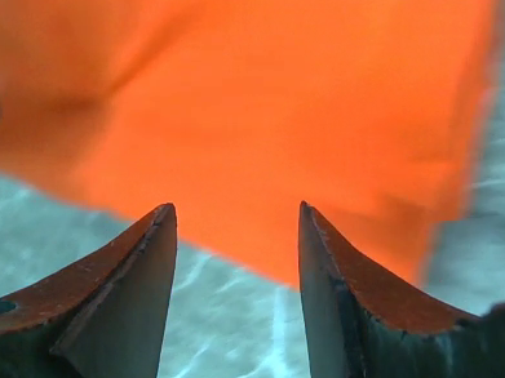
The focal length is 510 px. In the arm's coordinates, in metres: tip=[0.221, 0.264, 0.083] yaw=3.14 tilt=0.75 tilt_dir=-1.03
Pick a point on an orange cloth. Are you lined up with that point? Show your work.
Orange cloth: pixel (238, 35)
Where the gripper would land if lowered straight down: (301, 172)
Gap right in the picture ≈ -0.027 m
Gap up in the picture ≈ 0.051 m
Picture right, in the arm's axes = (cos(yaw), sin(yaw)) = (cos(3.14), sin(3.14)) = (-1.000, 0.002)
Picture up, in the arm's axes = (-sin(yaw), cos(yaw)) = (-0.002, -1.000)
Move = gap right × picture right + gap up × picture up = -0.027 × (-1.000, 0.002) + 0.051 × (-0.002, -1.000) = (0.027, -0.051) m
Target = tip + move = (0.221, 0.264) + (0.027, -0.051) = (0.248, 0.213) m
Distance to move = √(0.027² + (-0.051)²) = 0.058 m
Lined up (within 0.02 m)? 0.058 ≥ 0.02, so no
